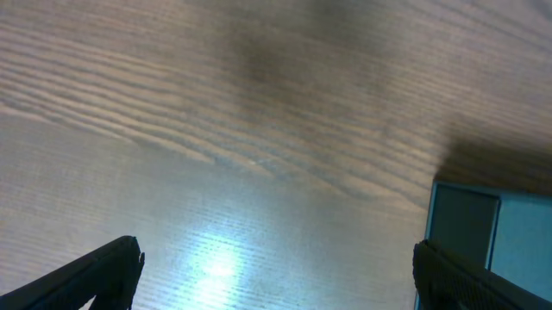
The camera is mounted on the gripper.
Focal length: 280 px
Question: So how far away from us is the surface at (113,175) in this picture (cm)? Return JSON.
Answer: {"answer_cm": 26.6}

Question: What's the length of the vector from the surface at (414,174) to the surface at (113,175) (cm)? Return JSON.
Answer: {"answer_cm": 29.3}

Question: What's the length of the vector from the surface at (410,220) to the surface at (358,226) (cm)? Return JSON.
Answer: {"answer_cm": 5.3}

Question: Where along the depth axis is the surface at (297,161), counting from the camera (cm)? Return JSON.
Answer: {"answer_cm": 27.3}

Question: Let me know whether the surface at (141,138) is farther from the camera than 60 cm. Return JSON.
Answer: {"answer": false}

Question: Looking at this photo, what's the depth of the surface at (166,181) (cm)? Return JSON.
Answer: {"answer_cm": 26.8}

